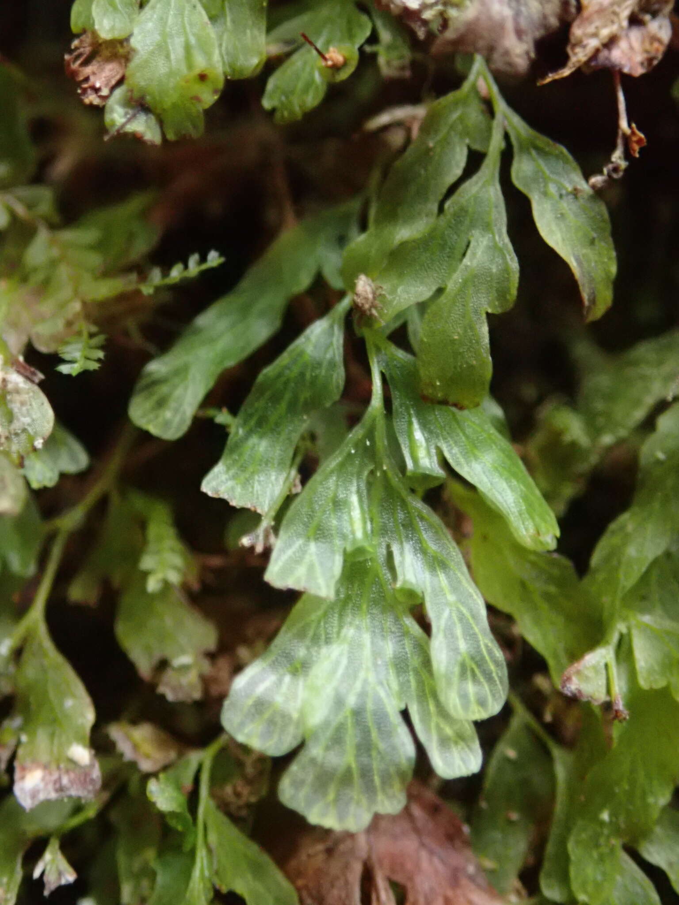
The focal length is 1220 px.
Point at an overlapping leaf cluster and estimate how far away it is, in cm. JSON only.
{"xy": [380, 459], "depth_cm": 4.3}
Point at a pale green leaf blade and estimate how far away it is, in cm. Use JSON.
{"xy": [472, 300], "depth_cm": 4.1}
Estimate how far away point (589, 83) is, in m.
0.05
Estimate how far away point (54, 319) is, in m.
0.05
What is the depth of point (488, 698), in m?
0.04
